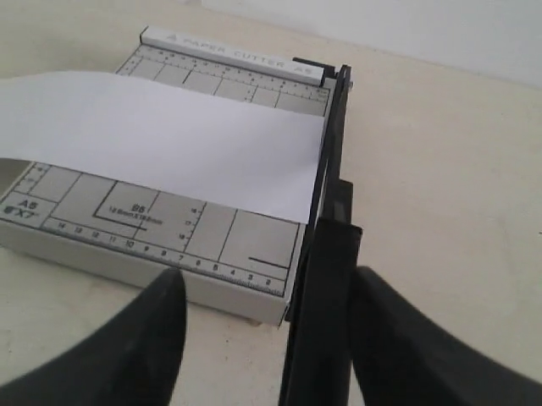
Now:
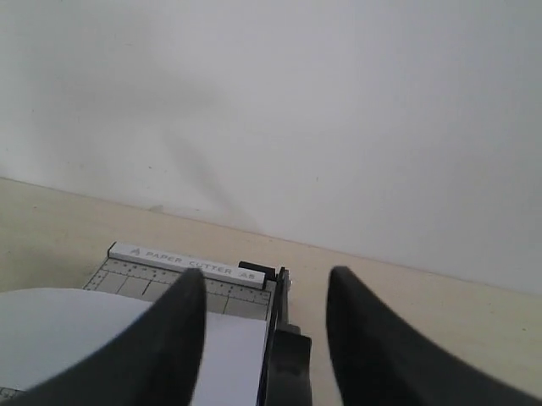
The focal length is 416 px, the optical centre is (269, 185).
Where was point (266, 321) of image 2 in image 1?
[324, 117]
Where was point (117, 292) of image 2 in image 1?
[154, 78]
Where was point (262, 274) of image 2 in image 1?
[321, 69]
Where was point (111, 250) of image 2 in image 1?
[143, 35]
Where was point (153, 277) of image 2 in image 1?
[193, 67]
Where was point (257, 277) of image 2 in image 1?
[314, 73]
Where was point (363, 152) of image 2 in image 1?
out of view
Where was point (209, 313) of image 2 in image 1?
[258, 107]
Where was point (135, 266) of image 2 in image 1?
[172, 55]
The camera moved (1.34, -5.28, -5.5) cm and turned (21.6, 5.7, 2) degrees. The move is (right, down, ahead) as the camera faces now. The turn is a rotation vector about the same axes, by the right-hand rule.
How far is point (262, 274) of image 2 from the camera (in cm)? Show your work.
In image 1: (321, 69)
Lens distortion: small
With the camera's turn undone = (321, 69) rotated by (-21.6, -5.7, -2) degrees = (277, 228)
Parallax in y = 228 - 274 = -46 px
Pixels from centre = 228 - 185 = 43 px
Depth = (focal length * move down - pixels from centre * move ahead) / parallax = (416 * (-5.28) - 43 * (-5.5)) / (-46) = (-2196.48 - (-236.5)) / (-46) = -1959.98 / (-46) = 42.6 cm
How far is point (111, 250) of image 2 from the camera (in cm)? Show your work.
In image 1: (143, 35)
Lens distortion: small
With the camera's turn undone = (143, 35) rotated by (-21.6, -5.7, -2) degrees = (102, 201)
Parallax in y = 201 - 250 = -49 px
Pixels from centre = 201 - 185 = 16 px
Depth = (focal length * move down - pixels from centre * move ahead) / parallax = (416 * (-5.28) - 16 * (-5.5)) / (-49) = (-2196.48 - (-88)) / (-49) = -2108.48 / (-49) = 43.0 cm
